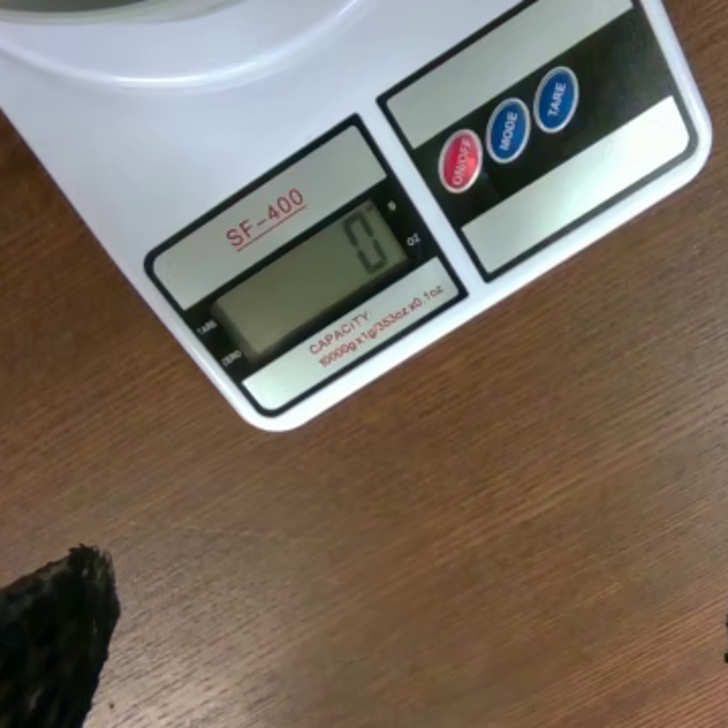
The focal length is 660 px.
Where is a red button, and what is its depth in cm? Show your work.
Position in the image: (463, 149)
Opposite edges: (461, 130), (461, 191)
Size in the image = 191 - 130 = 61 px
Real size ≈ 1.5 cm
Depth = focal length · real size / size in the image = 660 · 1.5 / 61 = 16.2 cm
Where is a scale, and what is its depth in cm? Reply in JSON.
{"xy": [333, 161], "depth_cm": 16.8}
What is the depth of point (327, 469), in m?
0.210
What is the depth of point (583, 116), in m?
0.171
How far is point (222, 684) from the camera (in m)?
0.227
